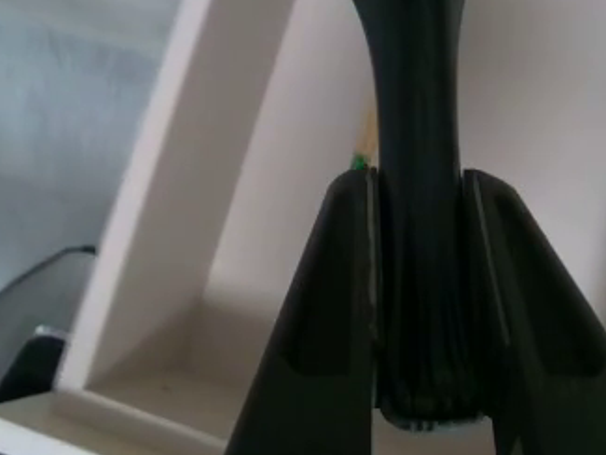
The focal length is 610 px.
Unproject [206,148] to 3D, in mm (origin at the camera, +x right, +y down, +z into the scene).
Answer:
(-68, -58, 451)

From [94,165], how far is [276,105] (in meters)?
0.525

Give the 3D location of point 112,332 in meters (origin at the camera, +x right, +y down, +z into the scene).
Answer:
(-0.118, 0.066, 0.403)

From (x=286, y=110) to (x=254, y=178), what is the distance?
6.3cm

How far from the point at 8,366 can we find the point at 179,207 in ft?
1.222

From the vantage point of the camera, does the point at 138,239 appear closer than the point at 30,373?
Yes

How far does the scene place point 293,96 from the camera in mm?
518

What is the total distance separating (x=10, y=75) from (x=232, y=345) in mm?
717

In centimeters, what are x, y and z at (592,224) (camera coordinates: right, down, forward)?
(23.3, -0.2, 46.5)

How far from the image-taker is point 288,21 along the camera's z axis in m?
0.515

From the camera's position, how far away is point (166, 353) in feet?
1.580

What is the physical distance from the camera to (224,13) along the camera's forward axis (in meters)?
0.418

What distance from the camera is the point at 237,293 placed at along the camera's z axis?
0.515 m

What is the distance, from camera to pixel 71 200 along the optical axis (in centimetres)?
96.1

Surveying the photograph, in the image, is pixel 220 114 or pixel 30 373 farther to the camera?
pixel 30 373

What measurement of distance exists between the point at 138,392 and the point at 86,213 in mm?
593

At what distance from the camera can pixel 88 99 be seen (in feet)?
3.179

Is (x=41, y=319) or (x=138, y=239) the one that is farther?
(x=41, y=319)

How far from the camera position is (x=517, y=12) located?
1.606 ft

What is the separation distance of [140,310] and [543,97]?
35.2 centimetres

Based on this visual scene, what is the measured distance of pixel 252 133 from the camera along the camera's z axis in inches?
20.42
